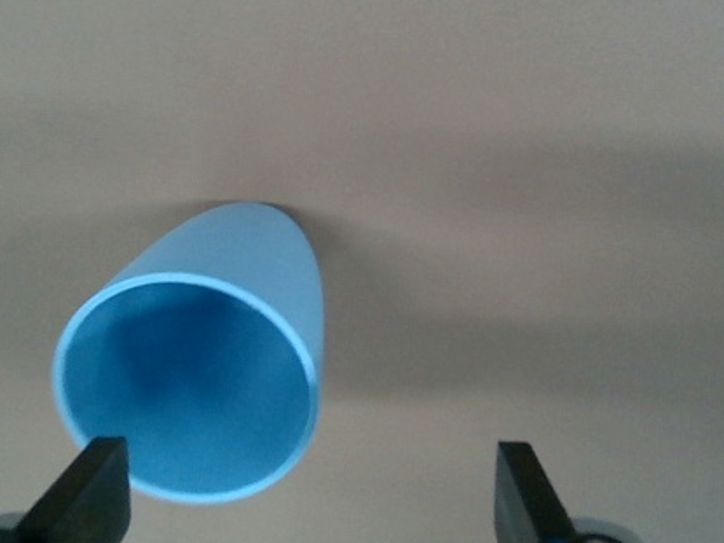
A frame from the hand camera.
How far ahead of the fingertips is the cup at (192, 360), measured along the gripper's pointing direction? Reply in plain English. Along where the gripper points, the separation between its tips and the cup at (192, 360) is 9.7 centimeters.
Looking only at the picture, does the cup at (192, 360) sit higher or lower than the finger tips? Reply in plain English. In the picture, the cup at (192, 360) appears higher than the finger tips.
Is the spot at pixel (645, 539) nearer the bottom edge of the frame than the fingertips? Yes.
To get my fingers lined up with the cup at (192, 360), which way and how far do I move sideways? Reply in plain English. Taken left-right from the claw, the cup at (192, 360) is located 5.4 centimeters left.
